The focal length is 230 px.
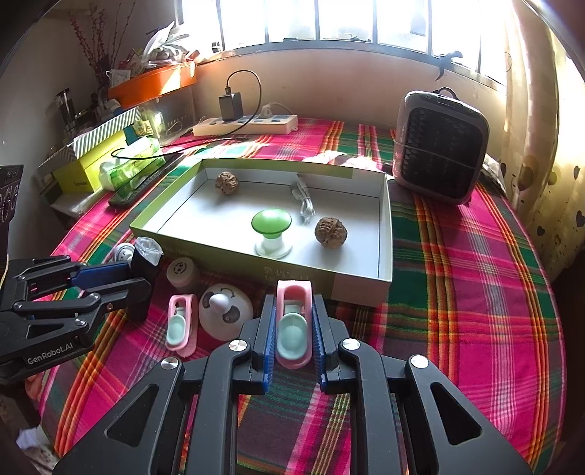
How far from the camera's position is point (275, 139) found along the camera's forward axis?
0.404 meters

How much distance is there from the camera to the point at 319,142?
1.258ft

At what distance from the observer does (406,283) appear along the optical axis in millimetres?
170

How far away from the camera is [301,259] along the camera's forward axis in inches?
7.62

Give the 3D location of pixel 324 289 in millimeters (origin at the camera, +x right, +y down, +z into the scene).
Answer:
(23, 31, 156)

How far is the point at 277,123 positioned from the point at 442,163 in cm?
32.4

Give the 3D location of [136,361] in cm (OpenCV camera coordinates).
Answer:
(-12.3, 9.3, 13.0)

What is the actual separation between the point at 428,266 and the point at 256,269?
0.152 metres

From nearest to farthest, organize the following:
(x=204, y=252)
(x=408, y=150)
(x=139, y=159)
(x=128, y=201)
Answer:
(x=204, y=252) → (x=408, y=150) → (x=128, y=201) → (x=139, y=159)

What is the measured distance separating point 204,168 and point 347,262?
232 mm

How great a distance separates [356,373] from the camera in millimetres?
66

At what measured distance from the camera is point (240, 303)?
0.477ft

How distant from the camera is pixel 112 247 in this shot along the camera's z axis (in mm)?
222

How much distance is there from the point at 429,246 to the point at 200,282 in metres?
0.220

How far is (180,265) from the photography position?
17.3 centimetres

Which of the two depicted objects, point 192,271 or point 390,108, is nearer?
point 192,271

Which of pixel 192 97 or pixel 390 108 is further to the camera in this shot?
pixel 192 97

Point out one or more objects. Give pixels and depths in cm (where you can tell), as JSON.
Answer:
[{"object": "white round gadget", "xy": [225, 311], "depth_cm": 14.2}, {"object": "pink-and-mint clip", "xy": [293, 329], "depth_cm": 10.2}, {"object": "green-topped suction knob", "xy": [271, 221], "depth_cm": 18.1}, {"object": "small heater", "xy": [441, 146], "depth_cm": 19.6}, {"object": "open green-sided box", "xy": [384, 278]}]
